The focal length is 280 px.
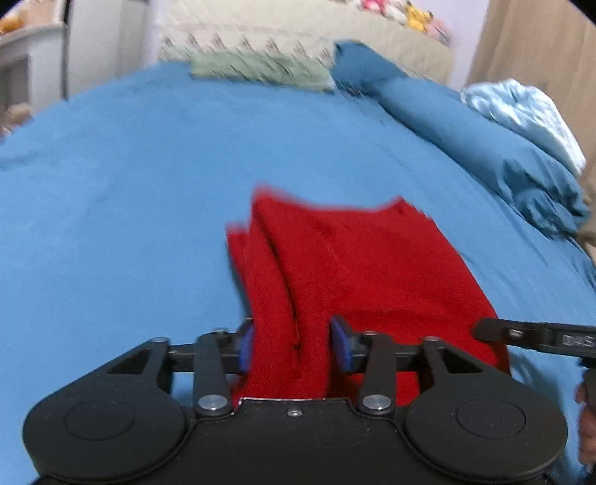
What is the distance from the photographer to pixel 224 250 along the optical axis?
0.777 ft

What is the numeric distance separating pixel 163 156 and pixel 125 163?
5.8 cm

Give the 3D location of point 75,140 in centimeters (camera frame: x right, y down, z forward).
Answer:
(-39.4, -21.5, 34.2)

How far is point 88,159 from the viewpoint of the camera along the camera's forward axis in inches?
12.04

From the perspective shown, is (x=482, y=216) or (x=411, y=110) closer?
(x=482, y=216)

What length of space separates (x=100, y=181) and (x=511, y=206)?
791 millimetres

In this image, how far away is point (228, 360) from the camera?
0.10m

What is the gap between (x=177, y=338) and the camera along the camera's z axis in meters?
0.17

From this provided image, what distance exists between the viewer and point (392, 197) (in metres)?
0.39

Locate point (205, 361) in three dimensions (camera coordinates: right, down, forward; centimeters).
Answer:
(-2.9, 3.3, 8.3)

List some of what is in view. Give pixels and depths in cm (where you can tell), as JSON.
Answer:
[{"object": "blue bed sheet", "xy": [130, 223], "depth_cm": 23.3}, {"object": "green pillow", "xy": [260, 71], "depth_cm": 98.3}, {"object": "rolled dark blue duvet", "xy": [484, 149], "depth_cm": 53.0}, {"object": "folded red knit garment", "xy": [357, 269]}, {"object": "light blue cloth", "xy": [528, 115]}]

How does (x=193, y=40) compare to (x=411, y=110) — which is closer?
(x=411, y=110)

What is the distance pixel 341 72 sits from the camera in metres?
1.20

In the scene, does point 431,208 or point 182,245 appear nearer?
point 182,245

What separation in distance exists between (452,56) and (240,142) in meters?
1.72

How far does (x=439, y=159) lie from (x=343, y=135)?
10.46 inches

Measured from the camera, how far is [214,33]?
1.09 metres

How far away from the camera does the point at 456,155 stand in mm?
634
